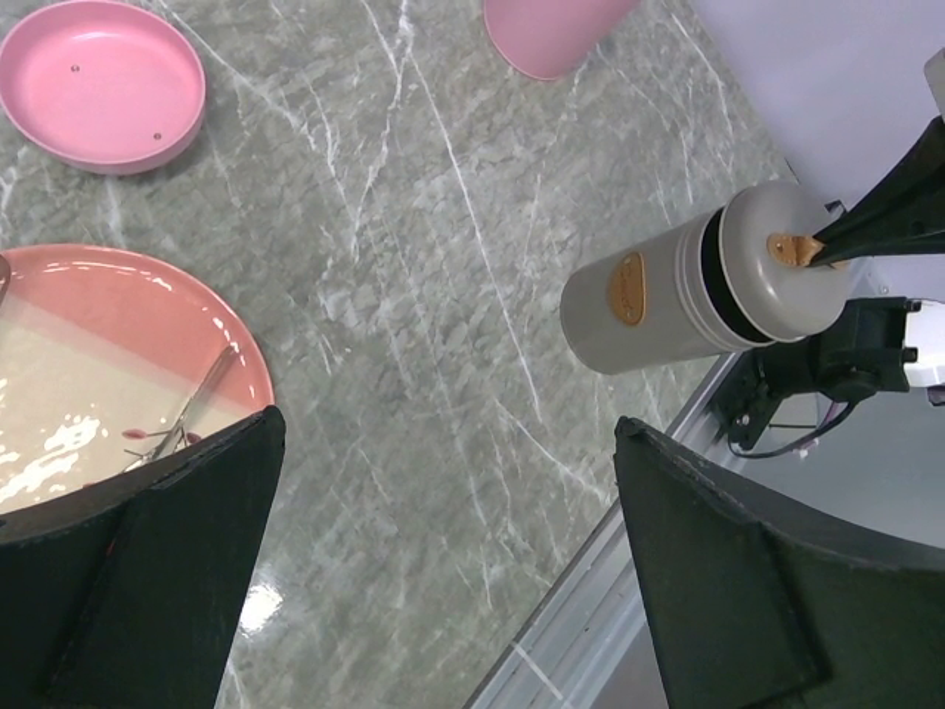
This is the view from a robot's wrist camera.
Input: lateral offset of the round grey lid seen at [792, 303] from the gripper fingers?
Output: 20.6 centimetres to the right.
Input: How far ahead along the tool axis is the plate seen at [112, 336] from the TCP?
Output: 14.8 centimetres.
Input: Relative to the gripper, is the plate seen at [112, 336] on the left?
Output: Yes.
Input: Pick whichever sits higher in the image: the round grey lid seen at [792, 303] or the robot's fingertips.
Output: The round grey lid seen at [792, 303].
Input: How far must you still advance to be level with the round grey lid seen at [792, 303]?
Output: 17.8 centimetres.
